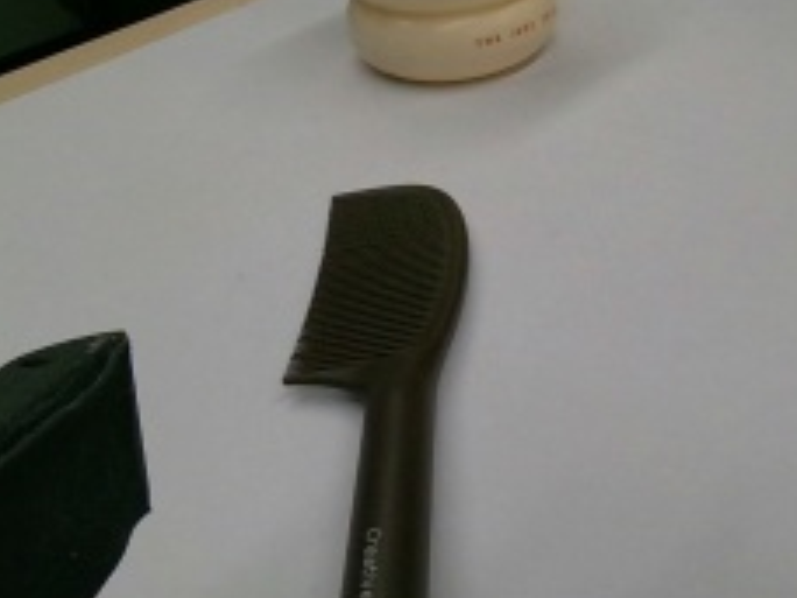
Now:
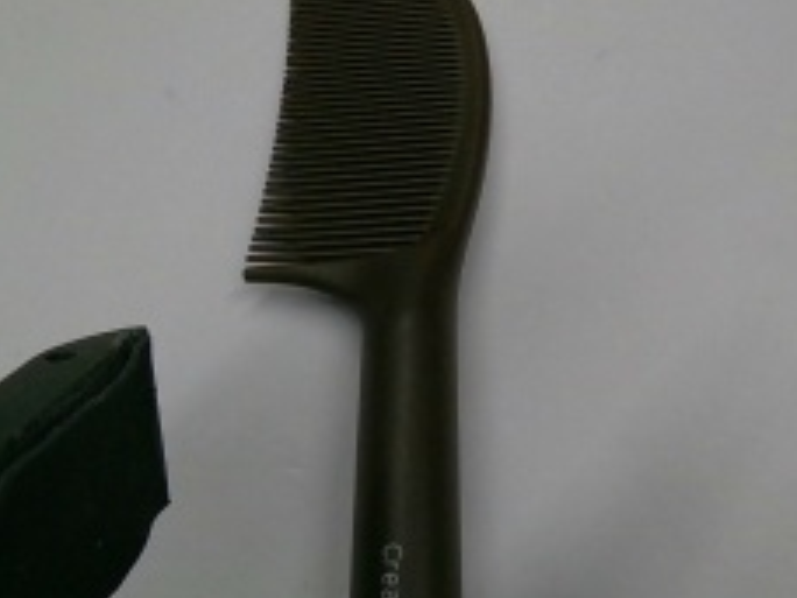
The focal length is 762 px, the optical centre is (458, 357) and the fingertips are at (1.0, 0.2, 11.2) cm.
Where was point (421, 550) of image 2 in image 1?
[396, 533]
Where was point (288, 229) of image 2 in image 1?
[313, 350]
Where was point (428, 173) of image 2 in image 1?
[418, 306]
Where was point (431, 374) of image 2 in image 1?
[412, 428]
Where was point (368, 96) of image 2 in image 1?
[378, 263]
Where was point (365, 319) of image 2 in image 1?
[367, 402]
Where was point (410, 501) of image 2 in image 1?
[391, 503]
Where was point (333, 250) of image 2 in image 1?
[345, 360]
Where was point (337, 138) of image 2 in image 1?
[353, 290]
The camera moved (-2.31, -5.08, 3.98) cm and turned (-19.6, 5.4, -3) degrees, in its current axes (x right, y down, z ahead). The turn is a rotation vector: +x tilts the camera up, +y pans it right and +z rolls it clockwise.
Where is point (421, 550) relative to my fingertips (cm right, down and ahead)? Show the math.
In image 1: (396, 533)
Lens distortion: small
Without the rotation = (396, 533) rotated by (19.6, -5.4, 3) degrees = (322, 264)
Parallax in y = 264 - 550 = -286 px
Pixels from centre = 264 - 357 = -93 px
Depth = (focal length × move down - pixels from centre × move ahead) / parallax = (762 × (-5.08) - (-93) × 3.98) / (-286) = (-3870.96 - (-370.14)) / (-286) = -3500.82 / (-286) = 12.2 cm
Right of the camera = (x - centre x) × depth / focal length = (421 - 458) × 12.2 / 762 = -0.6 cm
Down from the camera = (y - centre y) × depth / focal length = (550 - 357) × 12.2 / 762 = 3.1 cm
Offset = (right, down, depth) - fingertips = (-0.6, 3.1, 12.2) - (1.0, 0.2, 11.2) = (-1.6, 2.9, 1.0) cm
Between the fingers? no
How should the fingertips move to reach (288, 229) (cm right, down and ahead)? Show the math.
In image 1: (313, 350)
Lens distortion: small
Without the rotation = (313, 350) rotated by (19.6, -5.4, 3) degrees = (232, 63)
Parallax in y = 63 - 229 = -166 px
Pixels from centre = 63 - 357 = -294 px
Depth = (focal length × move down - pixels from centre × move ahead) / parallax = (762 × (-5.08) - (-294) × 3.98) / (-166) = (-3870.96 - (-1170.12)) / (-166) = -2700.84 / (-166) = 16.3 cm
Right of the camera = (x - centre x) × depth / focal length = (288 - 458) × 16.3 / 762 = -3.6 cm
Down from the camera = (y - centre y) × depth / focal length = (229 - 357) × 16.3 / 762 = -2.7 cm
Offset = (right, down, depth) - fingertips = (-3.6, -2.7, 16.3) - (1.0, 0.2, 11.2) = (-4.6, -2.9, 5.1) cm
Between the fingers? no
